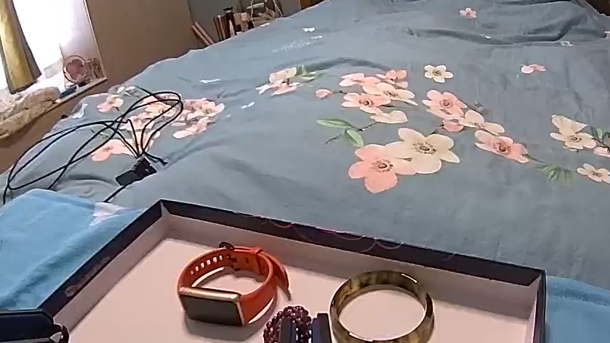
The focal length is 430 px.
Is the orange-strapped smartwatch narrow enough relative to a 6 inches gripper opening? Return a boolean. true
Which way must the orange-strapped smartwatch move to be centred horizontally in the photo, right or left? right
